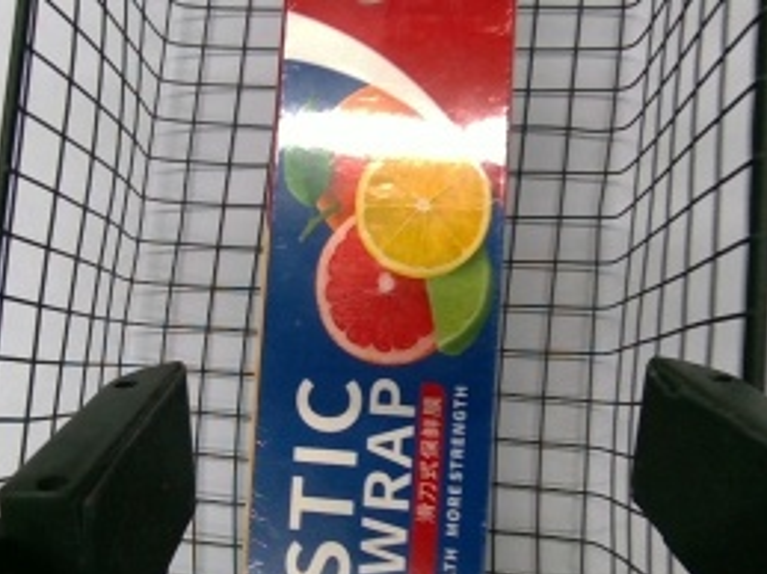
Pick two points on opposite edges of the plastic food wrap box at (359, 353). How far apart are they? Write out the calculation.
Actual size ≈ 5.0 cm
Edge pixels: (262, 348), (495, 362)
Size in the image = √((495 - 262)² + (362 - 348)²) = 233 px
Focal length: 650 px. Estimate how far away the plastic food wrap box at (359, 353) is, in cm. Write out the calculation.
Depth = focal length · actual size / size in the image = 650 · 5.0 / 233 = 13.9 cm
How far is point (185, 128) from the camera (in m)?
0.212
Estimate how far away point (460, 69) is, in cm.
13.8
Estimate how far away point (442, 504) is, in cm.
13.3
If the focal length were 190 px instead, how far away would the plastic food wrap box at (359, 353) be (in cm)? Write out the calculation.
Depth = focal length · actual size / size in the image = 190 · 5.0 / 233 = 4.1 cm
